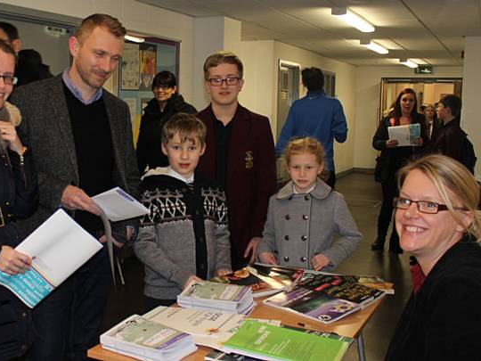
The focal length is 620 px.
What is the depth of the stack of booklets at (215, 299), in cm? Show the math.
Edges: (178, 295), (254, 303)
True span ≈ 27.0 cm
Apparent span = √((254 − 178)² + (303 − 295)²) = 76 px
Distance from the camera = focal length × true span / apparent span = 620 × 27.0 / 76 = 220.3 cm
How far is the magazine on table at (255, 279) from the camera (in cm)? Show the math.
Edges: (214, 278), (291, 287)
True span ≈ 30.9 cm
Apparent span = √((291 − 214)² + (287 − 278)²) = 78 px
Distance from the camera = focal length × true span / apparent span = 620 × 30.9 / 78 = 245.6 cm
